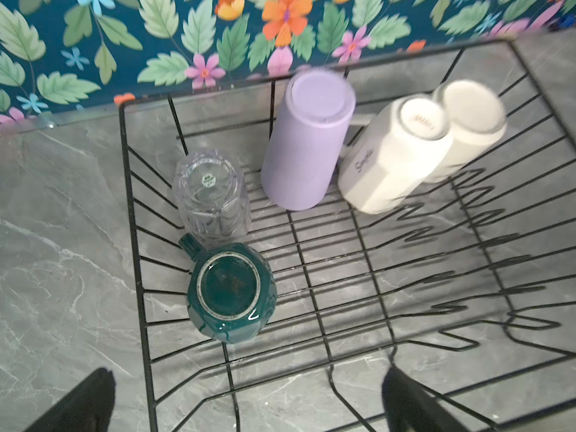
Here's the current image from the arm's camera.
From where this photo was taken, how far away is pixel (289, 127) in inches? Leave out the unit.
9
Find the distance between pixel (105, 157) and the camera. [inches] Leave out the unit.
14
Tell me how far into the scene pixel (164, 48) sits, measured from the camera. [inches] Leave out the unit.
14
How far apart, point to point, are pixel (410, 0) and pixel (87, 91) in inches? Leave out the unit.
19
